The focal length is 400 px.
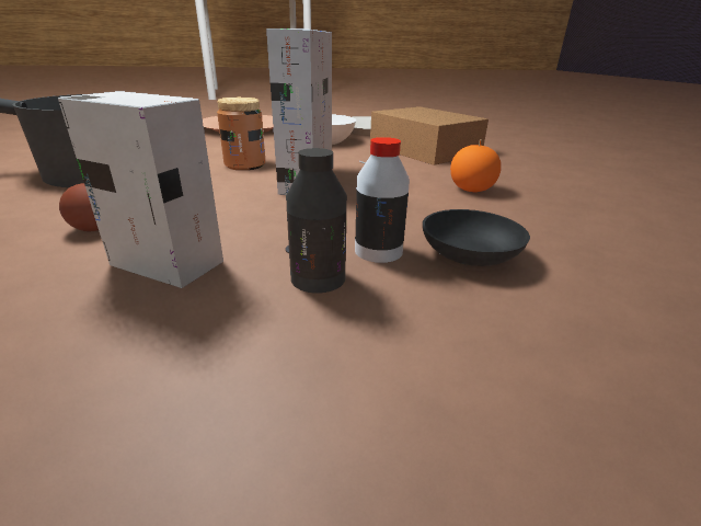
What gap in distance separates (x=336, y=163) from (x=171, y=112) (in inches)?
18.69

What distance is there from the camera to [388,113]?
0.864 metres

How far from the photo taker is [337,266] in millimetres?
374

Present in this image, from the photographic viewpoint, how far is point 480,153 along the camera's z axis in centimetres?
60.4

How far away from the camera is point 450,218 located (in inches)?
19.19

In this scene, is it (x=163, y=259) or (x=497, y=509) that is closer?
(x=497, y=509)

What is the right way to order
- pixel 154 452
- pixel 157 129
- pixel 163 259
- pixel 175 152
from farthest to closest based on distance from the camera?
pixel 163 259 > pixel 175 152 > pixel 157 129 > pixel 154 452

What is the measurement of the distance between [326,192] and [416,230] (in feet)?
0.662

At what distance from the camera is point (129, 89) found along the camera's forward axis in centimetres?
178.1

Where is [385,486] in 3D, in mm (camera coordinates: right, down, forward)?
(19, 120, 215)

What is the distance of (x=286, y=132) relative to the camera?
0.567 metres

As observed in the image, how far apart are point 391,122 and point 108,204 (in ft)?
2.026

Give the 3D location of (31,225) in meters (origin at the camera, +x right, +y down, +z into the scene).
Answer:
(-0.398, -0.047, 0.497)

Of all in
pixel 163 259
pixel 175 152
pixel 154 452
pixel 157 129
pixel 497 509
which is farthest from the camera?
pixel 163 259

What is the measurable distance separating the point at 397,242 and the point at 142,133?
25.5 cm

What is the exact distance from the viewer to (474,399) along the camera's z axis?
269 mm

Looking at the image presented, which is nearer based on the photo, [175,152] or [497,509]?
[497,509]

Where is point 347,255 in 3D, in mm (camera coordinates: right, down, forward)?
(-3, -8, 445)

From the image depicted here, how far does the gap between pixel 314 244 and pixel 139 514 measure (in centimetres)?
22.2

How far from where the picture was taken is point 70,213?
450mm

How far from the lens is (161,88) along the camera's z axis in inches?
72.74

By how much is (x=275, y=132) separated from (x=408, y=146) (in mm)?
347

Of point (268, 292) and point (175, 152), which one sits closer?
point (175, 152)
